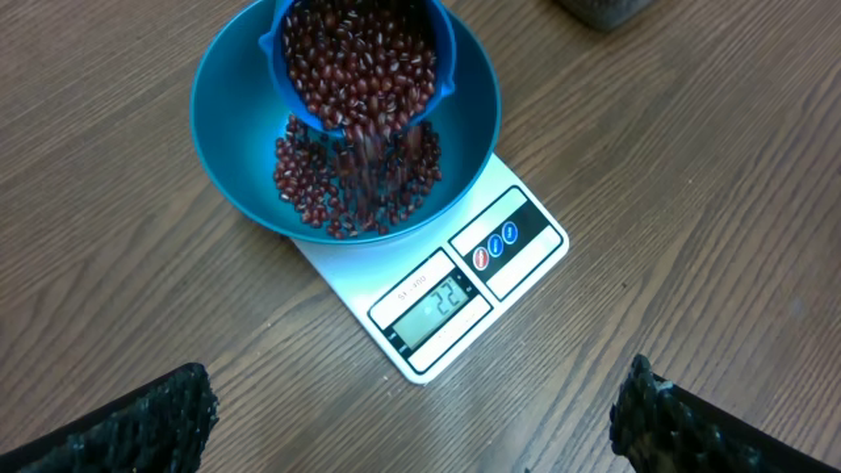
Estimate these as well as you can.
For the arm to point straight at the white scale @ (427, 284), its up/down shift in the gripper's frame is 0.083 m down.
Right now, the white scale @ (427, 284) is 0.193 m from the gripper tips.
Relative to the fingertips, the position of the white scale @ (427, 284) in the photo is higher.
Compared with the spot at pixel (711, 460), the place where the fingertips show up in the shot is higher.
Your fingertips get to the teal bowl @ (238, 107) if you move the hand 0.114 m left, 0.029 m up and 0.202 m forward.
